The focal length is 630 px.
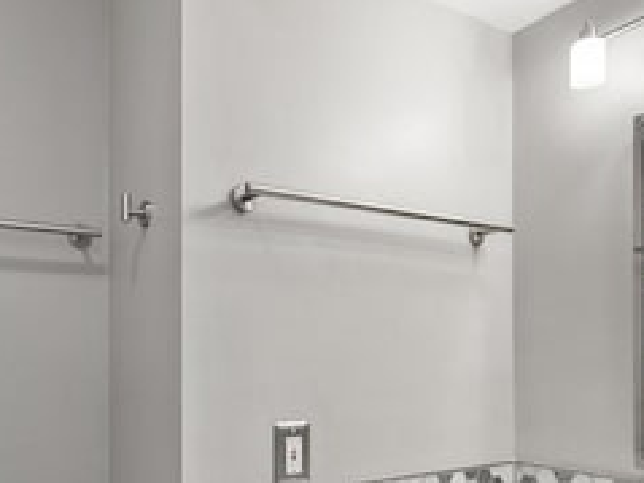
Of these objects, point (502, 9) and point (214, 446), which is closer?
point (214, 446)

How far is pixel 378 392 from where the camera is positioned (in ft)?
4.29

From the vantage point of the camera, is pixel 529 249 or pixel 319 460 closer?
pixel 319 460

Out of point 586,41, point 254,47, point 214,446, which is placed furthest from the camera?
point 586,41

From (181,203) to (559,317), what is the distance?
0.94 m

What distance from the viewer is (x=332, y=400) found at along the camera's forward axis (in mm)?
1232

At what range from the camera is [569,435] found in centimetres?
147

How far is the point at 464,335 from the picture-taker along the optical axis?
1506mm

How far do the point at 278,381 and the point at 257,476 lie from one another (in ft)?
0.60

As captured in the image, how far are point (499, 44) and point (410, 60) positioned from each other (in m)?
0.33

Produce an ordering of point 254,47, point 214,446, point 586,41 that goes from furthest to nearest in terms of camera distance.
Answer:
point 586,41 → point 254,47 → point 214,446

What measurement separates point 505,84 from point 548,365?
71 centimetres

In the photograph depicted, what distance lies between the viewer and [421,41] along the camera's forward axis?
61.1 inches

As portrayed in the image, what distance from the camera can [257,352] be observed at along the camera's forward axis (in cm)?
115

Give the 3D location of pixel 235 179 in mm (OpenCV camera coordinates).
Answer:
(-168, -100, 1184)

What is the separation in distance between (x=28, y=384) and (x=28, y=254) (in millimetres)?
291

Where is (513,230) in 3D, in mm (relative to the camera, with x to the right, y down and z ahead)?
(440, -3, 1584)

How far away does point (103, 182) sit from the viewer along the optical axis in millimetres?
1503

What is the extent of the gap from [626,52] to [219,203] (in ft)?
3.16

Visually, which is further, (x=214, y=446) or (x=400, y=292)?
(x=400, y=292)

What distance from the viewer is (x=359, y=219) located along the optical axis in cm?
135

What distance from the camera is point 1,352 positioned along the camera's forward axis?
1.29 m

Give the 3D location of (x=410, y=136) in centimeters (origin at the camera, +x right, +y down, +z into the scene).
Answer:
(18, -21, 148)
